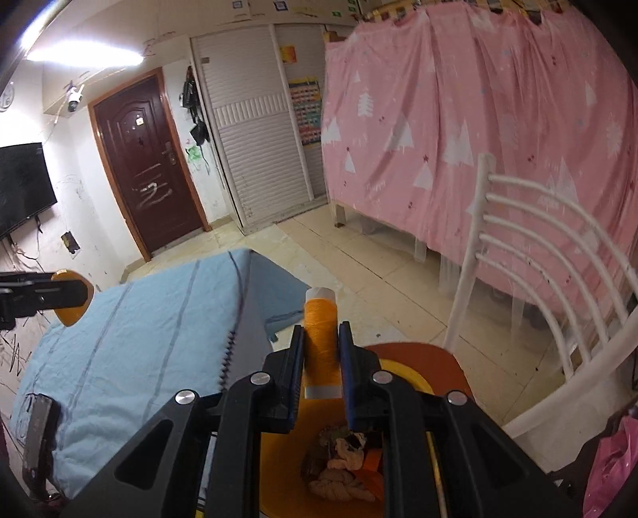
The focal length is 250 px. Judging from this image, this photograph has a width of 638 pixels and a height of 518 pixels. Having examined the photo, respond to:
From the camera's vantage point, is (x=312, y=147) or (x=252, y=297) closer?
(x=252, y=297)

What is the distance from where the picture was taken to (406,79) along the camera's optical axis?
913mm

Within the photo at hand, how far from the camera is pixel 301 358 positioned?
94 millimetres

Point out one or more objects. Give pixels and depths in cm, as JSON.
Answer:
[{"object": "orange spool", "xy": [320, 339], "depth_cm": 10.9}]

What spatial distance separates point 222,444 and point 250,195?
228.1 cm

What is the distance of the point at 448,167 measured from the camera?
0.96 metres

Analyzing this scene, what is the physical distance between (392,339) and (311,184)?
181.0cm

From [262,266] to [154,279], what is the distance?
184 millimetres

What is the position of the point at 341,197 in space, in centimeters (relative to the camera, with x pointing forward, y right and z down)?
(174.2, 15.9, -54.9)

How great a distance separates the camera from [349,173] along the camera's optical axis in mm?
1568

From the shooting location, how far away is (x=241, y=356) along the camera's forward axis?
222mm

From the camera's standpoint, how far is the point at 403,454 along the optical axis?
0.05 metres

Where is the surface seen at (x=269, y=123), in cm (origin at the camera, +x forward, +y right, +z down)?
(187.1, -45.2, -132.8)

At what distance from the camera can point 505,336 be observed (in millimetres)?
886

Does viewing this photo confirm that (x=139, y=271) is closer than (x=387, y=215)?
No

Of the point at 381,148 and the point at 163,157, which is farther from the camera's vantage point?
the point at 163,157

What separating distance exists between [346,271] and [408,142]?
2.804ft

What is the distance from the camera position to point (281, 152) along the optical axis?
6.746ft
